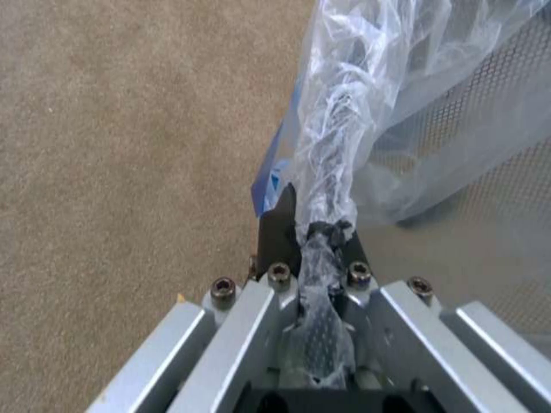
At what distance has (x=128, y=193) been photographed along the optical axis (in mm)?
379

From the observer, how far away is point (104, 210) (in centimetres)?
36.0

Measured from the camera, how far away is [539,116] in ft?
0.574

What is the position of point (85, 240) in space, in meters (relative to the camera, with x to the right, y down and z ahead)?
(-0.232, 0.029, 0.340)

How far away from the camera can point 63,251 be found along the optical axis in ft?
1.075

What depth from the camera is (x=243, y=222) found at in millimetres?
428

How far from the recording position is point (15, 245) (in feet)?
1.024

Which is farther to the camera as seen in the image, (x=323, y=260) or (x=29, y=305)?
(x=29, y=305)

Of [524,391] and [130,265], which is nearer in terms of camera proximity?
[524,391]

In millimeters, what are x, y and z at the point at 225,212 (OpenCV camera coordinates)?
(-74, 4, 423)

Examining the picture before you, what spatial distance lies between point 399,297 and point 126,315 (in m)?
0.337

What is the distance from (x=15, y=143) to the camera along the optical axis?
1.130 ft

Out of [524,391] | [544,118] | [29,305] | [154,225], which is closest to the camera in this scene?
[524,391]

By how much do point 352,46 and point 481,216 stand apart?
0.549 feet

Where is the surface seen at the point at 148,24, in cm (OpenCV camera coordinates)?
(-21.8, -23.9, 48.1)

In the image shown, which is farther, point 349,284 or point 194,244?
point 194,244

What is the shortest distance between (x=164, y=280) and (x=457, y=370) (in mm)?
351

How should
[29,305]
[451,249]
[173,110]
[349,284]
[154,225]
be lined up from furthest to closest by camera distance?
[173,110] → [154,225] → [29,305] → [451,249] → [349,284]

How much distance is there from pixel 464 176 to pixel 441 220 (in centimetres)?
3.1

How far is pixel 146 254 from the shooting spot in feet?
1.185

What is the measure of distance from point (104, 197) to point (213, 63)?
26.3 centimetres

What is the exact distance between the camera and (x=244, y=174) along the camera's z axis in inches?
18.01
